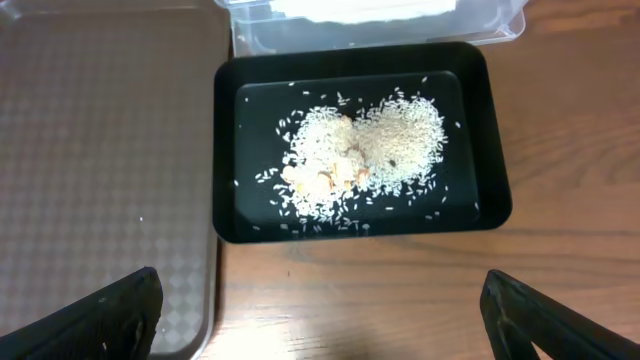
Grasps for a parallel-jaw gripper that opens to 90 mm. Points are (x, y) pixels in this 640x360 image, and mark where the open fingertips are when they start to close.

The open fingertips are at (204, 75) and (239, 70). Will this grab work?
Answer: No

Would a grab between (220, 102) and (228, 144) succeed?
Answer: No

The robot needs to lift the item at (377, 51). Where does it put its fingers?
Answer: [[325, 46], [343, 91]]

